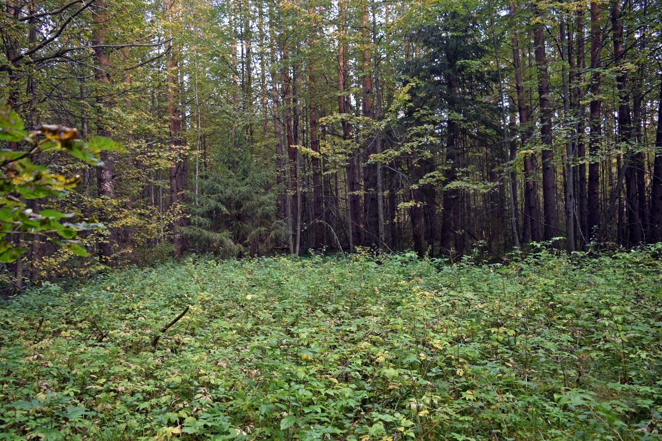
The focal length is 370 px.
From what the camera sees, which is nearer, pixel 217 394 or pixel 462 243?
pixel 217 394

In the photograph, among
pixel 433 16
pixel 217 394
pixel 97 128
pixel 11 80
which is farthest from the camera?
pixel 433 16

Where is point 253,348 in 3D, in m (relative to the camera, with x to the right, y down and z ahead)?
(-0.82, 1.36, 3.90)

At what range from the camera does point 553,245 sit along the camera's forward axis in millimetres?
14242

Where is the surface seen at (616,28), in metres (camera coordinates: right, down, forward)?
(8.50, -5.72, 10.88)

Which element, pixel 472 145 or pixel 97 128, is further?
pixel 472 145

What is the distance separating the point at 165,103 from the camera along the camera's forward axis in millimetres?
17656

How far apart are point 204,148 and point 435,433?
82.1 feet

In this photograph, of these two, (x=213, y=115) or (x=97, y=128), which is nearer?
(x=97, y=128)

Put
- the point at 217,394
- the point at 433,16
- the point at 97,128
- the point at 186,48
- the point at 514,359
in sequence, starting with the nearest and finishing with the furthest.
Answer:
the point at 217,394, the point at 514,359, the point at 97,128, the point at 433,16, the point at 186,48

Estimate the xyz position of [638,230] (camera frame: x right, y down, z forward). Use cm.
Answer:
(1103, 36, 1313)

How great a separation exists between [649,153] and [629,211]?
3523 mm

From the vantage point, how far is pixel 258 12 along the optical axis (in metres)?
17.1

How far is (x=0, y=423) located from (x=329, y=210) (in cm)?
2015

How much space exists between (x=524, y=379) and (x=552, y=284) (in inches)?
125

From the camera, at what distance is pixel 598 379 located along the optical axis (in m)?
3.66

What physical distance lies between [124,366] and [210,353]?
2.91 ft

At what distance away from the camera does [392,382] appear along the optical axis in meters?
3.54

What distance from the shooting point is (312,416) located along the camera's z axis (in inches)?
113

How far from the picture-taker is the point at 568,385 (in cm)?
354

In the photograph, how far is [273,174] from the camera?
52.0ft

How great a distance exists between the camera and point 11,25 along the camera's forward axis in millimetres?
5801

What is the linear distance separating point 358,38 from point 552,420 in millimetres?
12797
